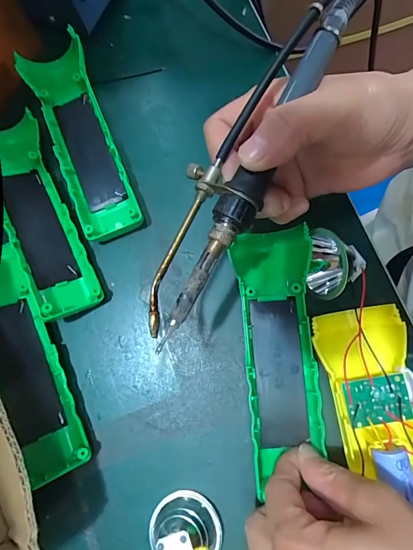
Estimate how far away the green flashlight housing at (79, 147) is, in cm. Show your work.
Opposite edges: (51, 61), (121, 235)
Real span ≈ 14.4 cm
Span in the image = √((121 − 51)² + (235 − 61)²) = 188 px
Focal length ≈ 340 px
Distance from the camera = focal length × real span ÷ span in the image = 340 × 14.4 ÷ 188 = 26.0 cm
